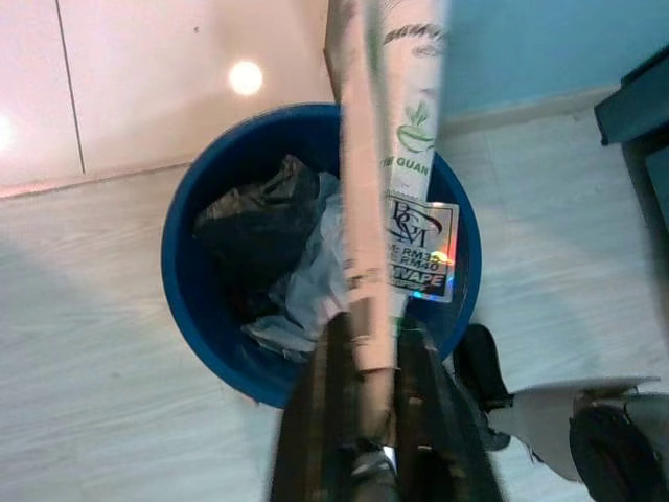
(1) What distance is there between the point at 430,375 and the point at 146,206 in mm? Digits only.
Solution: 681
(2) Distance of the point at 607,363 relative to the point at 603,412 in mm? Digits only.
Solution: 427
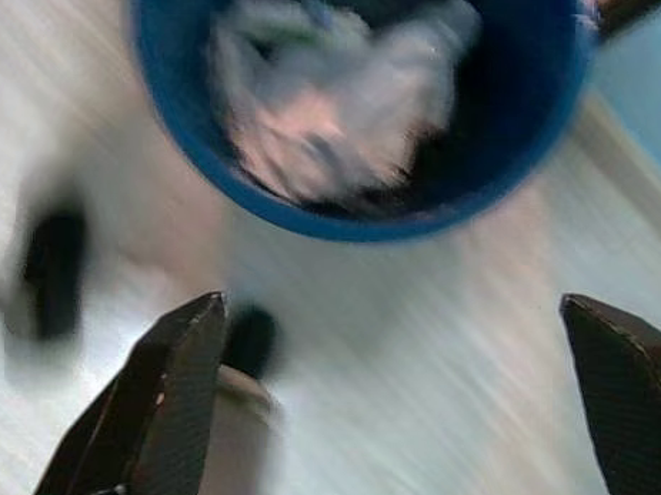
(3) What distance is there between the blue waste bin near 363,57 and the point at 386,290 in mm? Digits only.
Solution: 275
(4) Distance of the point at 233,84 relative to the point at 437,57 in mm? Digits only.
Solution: 169
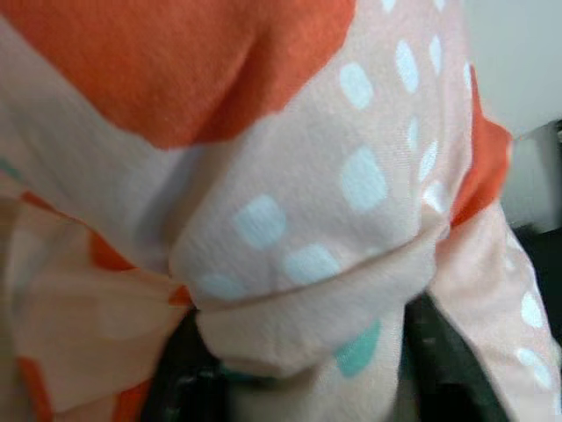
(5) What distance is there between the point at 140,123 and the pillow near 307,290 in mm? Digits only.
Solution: 38
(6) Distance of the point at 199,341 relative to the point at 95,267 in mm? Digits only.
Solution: 60
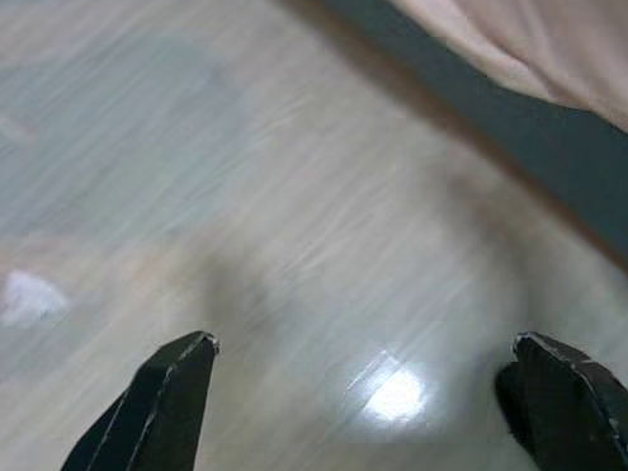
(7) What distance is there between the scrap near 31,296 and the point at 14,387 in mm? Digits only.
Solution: 122
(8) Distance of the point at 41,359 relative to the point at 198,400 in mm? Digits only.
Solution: 694
